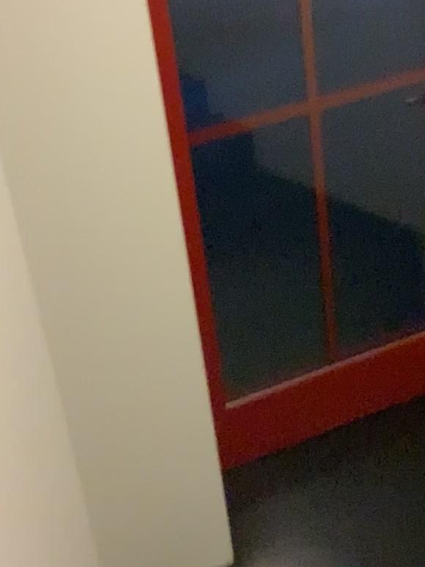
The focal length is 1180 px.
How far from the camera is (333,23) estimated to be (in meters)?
3.99

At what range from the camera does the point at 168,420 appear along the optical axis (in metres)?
2.94

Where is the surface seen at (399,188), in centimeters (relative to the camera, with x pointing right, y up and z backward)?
(69, 35, -434)

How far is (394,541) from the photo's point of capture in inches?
130

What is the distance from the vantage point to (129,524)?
3.07 m

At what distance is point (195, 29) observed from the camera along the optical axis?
4213 millimetres

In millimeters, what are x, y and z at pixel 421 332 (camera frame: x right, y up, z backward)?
(657, -153, -3696)

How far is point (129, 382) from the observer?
2.83 meters

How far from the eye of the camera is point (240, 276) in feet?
14.6

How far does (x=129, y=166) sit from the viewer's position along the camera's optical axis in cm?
255

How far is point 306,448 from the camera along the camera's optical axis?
3.62 metres
